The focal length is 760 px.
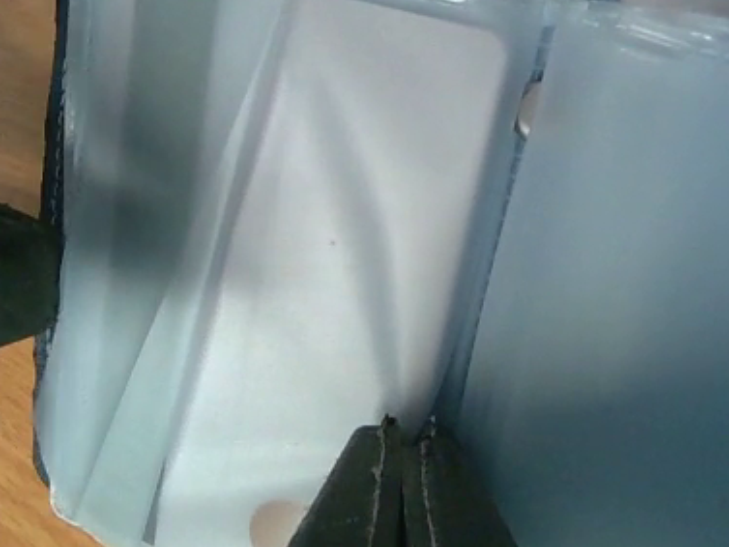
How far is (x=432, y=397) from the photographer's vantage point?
0.298 feet

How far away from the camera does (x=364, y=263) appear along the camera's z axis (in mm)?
89

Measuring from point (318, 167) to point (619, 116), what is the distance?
0.035 meters

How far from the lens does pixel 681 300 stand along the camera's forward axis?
73 mm

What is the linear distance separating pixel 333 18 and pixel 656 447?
0.187 feet

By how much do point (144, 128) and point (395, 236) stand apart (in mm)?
40

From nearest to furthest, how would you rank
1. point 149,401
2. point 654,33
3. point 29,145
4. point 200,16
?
point 654,33
point 200,16
point 149,401
point 29,145

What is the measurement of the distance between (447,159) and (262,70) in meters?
0.025

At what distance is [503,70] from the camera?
0.251 feet

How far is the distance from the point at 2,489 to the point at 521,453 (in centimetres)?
12.3

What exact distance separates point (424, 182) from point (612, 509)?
0.040 m

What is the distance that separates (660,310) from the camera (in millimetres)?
74

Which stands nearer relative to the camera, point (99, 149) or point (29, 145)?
point (99, 149)

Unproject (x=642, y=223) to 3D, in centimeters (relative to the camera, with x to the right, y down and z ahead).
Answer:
(2.7, -0.5, 7.3)

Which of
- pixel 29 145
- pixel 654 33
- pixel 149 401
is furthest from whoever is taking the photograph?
pixel 29 145

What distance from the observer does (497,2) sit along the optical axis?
0.076m

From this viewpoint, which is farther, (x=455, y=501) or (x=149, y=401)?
(x=149, y=401)

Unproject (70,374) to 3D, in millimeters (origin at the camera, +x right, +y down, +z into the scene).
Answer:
(-45, 15, 120)

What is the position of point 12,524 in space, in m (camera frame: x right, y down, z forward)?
(-0.072, 0.051, 0.165)

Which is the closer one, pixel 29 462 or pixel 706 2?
pixel 706 2

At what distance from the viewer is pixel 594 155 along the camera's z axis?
75 millimetres

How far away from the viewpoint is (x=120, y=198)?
10.7cm

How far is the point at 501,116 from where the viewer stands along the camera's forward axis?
0.078m
